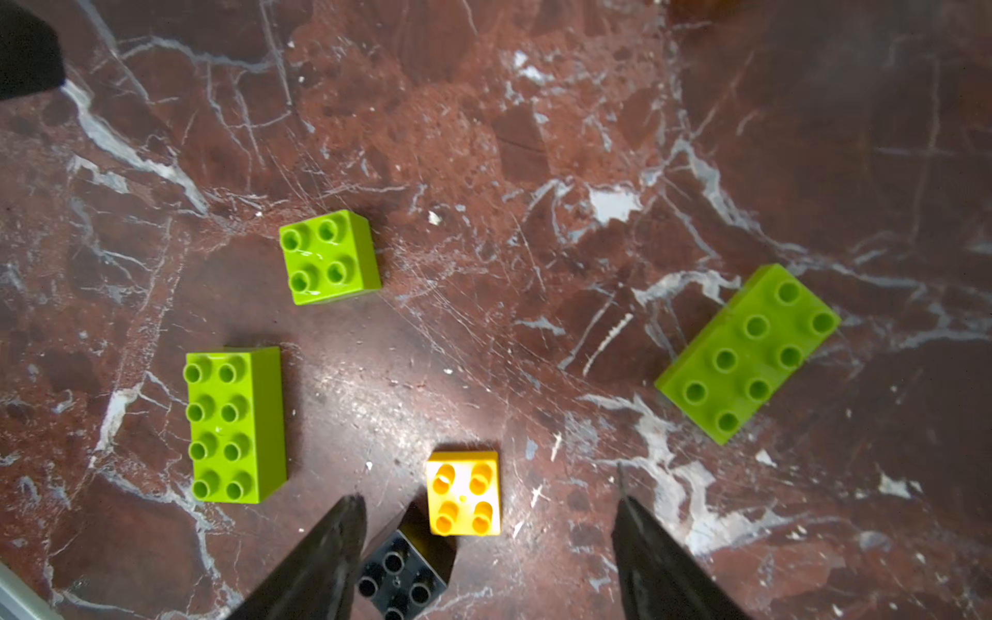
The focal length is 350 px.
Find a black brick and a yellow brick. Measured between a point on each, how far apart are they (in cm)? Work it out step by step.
Black brick: pixel (402, 583), depth ≈ 14.9 cm
Yellow brick: pixel (463, 492), depth ≈ 15.4 cm
Gap in the image plane ≈ 4.3 cm
Depth gap = 15.4 − 14.9 = 0.5 cm
Straight-line distance = √(gap in the image plane² + depth gap²) = √(4.3² + 0.5²) = 4.3 cm
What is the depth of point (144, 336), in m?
0.180
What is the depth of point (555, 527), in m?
0.160
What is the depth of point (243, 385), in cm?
15.4
